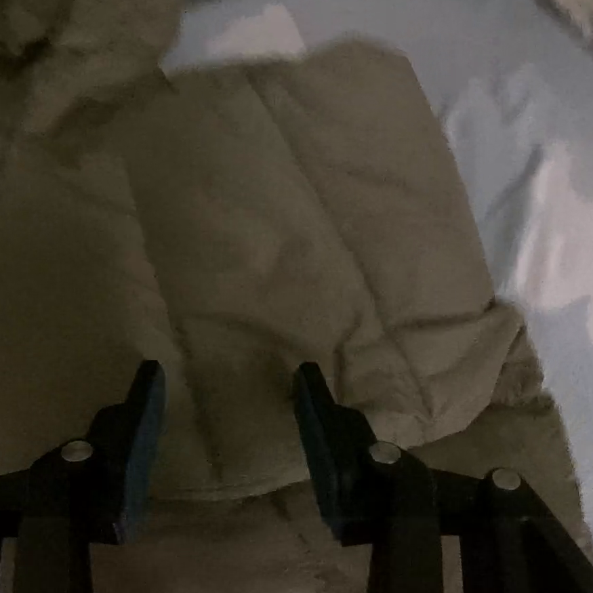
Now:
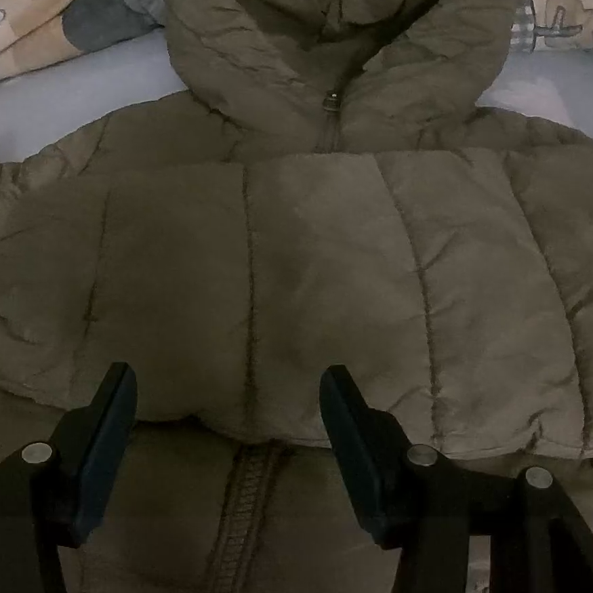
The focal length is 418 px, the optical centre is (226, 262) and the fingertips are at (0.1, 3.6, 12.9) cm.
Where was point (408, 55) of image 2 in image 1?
[60, 62]
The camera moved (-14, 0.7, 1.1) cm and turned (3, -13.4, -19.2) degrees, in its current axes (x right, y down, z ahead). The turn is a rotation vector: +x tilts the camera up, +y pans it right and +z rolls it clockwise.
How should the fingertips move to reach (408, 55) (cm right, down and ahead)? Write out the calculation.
Match in image 1: (60, 62)
Lens distortion: too large to triangulate
Depth ≈ 26.0 cm
Right of the camera ≈ 13.4 cm
Down from the camera ≈ -15.2 cm
From the fingertips = (right, down, depth) − fingertips = (13.4, -15.2, 26.0) − (0.1, 3.6, 12.9) = (13.3, -18.8, 13.1) cm
Between the fingers? no
